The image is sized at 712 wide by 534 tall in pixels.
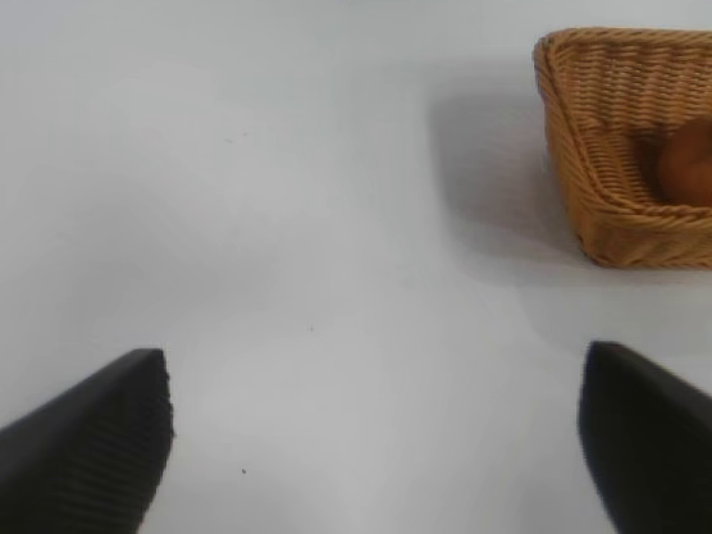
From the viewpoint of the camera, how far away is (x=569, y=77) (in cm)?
50.5

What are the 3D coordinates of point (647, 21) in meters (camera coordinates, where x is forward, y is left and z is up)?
(0.648, -0.291, 0.246)

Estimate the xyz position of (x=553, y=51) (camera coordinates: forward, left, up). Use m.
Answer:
(0.469, -0.142, 0.155)

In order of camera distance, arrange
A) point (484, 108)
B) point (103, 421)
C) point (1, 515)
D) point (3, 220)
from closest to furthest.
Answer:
point (1, 515), point (103, 421), point (3, 220), point (484, 108)

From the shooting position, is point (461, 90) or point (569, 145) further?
point (461, 90)

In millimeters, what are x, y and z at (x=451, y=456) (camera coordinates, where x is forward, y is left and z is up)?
(370, -53, -106)

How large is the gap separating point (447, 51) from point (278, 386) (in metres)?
0.367

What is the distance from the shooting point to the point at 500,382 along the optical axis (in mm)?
400

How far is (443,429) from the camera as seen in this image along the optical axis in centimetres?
38.0

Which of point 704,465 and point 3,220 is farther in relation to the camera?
point 3,220

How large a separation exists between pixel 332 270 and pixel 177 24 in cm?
32.1

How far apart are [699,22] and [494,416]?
0.500 meters

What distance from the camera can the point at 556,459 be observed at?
370mm

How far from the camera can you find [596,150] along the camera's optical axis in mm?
516

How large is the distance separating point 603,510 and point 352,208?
0.258 m

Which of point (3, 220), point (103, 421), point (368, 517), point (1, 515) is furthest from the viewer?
point (3, 220)

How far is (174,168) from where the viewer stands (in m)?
0.509

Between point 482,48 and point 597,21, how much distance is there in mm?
131

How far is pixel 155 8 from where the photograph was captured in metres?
0.636

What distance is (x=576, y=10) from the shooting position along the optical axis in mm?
656

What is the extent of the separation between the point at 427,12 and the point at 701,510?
630 millimetres

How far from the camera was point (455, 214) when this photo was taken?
19.16 inches

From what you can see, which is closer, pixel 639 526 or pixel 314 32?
pixel 639 526
